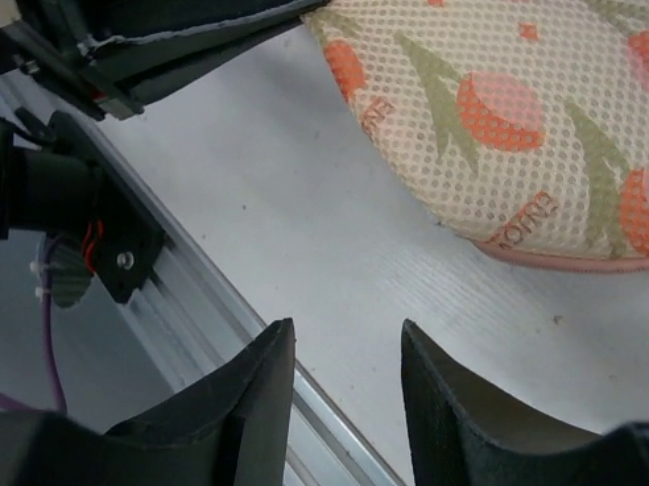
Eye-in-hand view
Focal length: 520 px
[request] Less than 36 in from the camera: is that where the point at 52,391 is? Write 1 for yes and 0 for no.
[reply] 1
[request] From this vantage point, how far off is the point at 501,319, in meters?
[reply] 0.237 m.
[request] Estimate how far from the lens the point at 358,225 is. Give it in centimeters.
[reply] 29.0 cm, roughly.
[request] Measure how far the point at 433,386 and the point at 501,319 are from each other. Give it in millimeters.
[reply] Straight line: 158 mm.
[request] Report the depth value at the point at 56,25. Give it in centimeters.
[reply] Looks like 15.5 cm.
